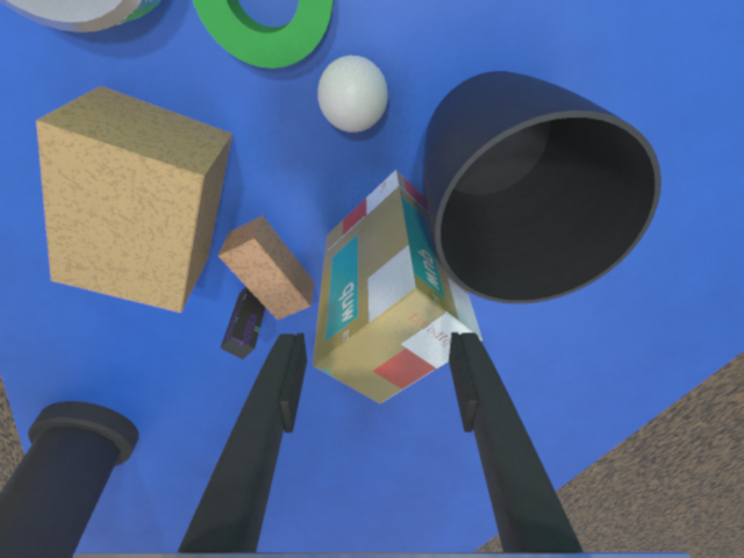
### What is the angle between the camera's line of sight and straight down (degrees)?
39°

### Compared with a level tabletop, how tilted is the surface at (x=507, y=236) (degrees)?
85°

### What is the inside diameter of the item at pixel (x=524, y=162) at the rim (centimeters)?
8.3 centimetres

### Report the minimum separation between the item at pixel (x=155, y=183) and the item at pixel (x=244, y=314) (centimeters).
3.3 centimetres

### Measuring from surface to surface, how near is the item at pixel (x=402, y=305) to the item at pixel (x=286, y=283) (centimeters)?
2.8 centimetres

